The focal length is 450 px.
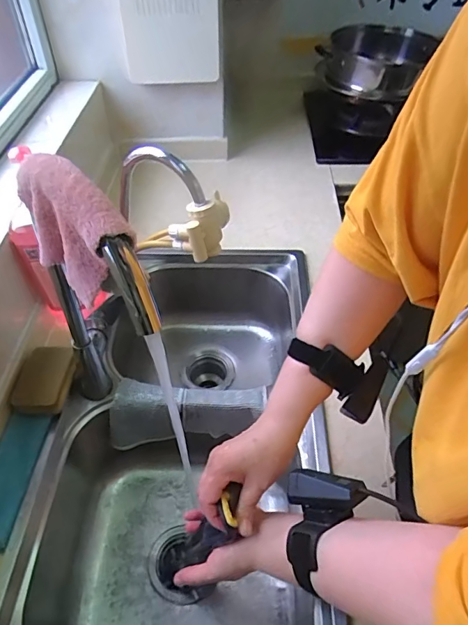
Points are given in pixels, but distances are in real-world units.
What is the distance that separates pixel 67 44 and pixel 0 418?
0.838 meters

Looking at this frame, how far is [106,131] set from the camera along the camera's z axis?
1048 mm

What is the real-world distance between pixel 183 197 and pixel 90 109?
0.914ft

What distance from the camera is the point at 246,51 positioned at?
1285 mm

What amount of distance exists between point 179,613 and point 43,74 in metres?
1.035

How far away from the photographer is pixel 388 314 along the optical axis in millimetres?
464

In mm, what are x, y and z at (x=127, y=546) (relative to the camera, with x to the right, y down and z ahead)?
(-171, 377, 683)

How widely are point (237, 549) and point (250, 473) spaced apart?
0.298ft

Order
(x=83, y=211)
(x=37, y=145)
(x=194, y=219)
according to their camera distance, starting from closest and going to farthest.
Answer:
(x=83, y=211)
(x=194, y=219)
(x=37, y=145)

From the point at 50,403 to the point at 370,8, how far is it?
127.5cm

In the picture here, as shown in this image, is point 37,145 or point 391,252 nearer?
point 391,252

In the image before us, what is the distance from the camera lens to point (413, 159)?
35.1cm

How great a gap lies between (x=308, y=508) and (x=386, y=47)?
120.3 centimetres

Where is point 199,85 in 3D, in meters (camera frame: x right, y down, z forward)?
(-0.081, -0.503, 1.037)

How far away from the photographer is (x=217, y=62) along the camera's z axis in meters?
1.013

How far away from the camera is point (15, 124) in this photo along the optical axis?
83.8 centimetres

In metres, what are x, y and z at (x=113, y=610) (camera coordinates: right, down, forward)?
(-0.180, 0.442, 0.623)

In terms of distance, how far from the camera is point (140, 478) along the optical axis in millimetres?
740

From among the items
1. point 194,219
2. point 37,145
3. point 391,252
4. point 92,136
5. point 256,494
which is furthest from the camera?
point 92,136

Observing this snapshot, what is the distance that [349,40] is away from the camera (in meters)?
1.197

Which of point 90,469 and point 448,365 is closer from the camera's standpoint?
point 448,365

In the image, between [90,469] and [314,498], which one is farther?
[90,469]

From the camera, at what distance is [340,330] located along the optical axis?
18.21 inches
